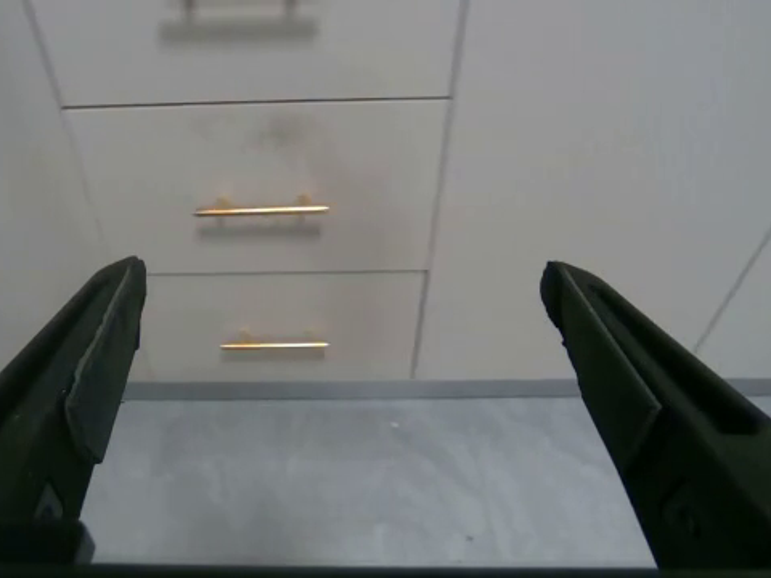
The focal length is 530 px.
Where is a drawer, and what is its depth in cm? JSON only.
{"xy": [138, 53], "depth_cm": 52.7}
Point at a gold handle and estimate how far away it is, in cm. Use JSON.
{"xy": [224, 209], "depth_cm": 65.1}
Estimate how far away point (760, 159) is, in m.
0.619
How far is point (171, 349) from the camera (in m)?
0.832
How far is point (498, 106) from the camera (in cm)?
56.8
